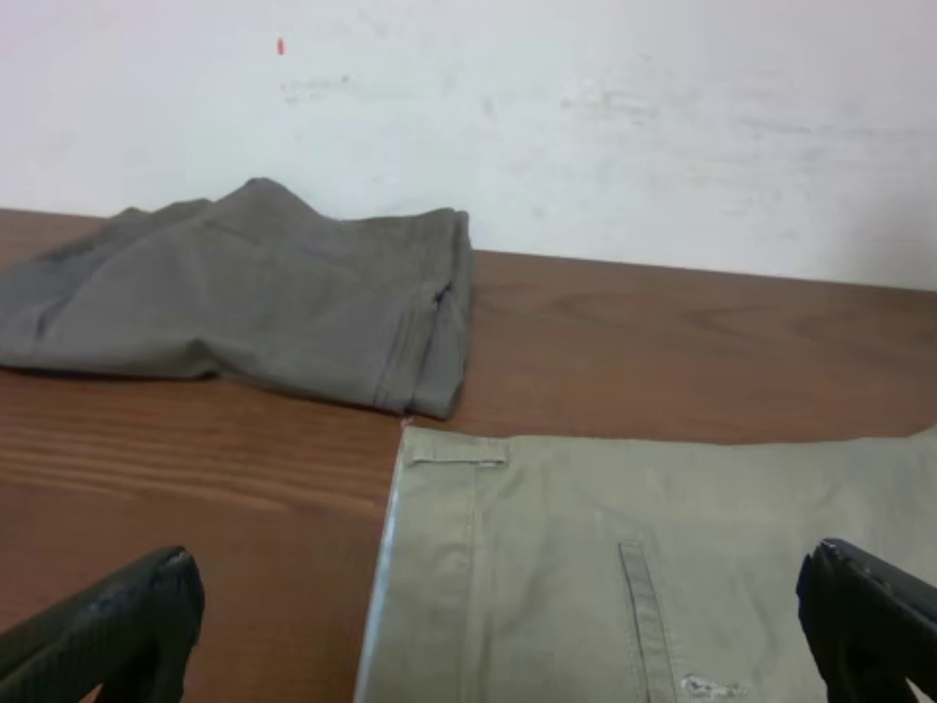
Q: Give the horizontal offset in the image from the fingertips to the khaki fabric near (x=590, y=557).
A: Right by 4.3 cm.
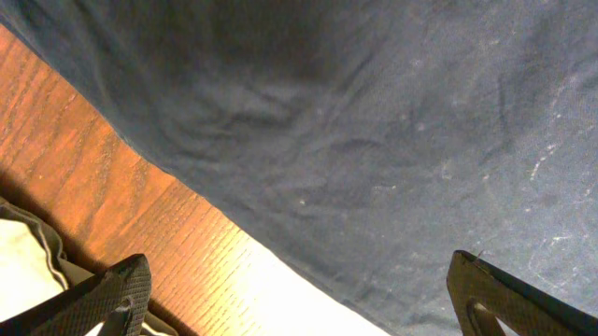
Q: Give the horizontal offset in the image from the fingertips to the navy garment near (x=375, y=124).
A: Right by 4.6 cm.
